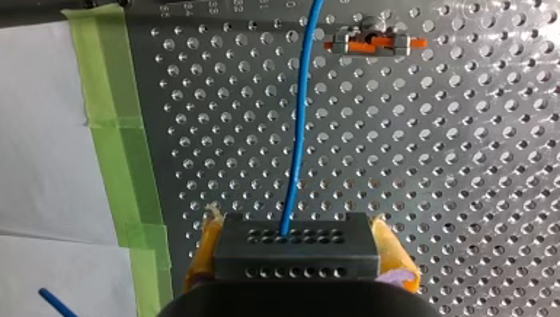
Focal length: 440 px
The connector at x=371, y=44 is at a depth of 7.0 inches.
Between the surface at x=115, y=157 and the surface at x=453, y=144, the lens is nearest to the surface at x=453, y=144.
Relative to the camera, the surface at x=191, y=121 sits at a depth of 14.7 inches.
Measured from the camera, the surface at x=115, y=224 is 16.5 inches away.
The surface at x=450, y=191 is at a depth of 13.8 inches.
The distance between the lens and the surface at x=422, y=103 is 13.2 inches.
